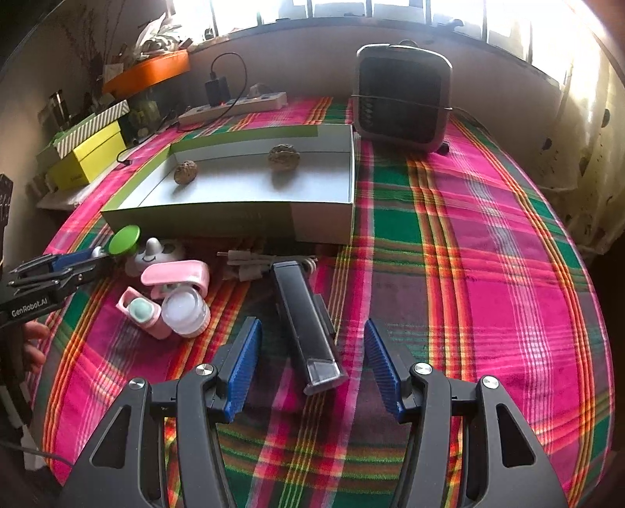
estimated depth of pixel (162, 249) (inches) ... 5.9
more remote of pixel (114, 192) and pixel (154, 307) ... pixel (114, 192)
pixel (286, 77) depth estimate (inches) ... 18.6
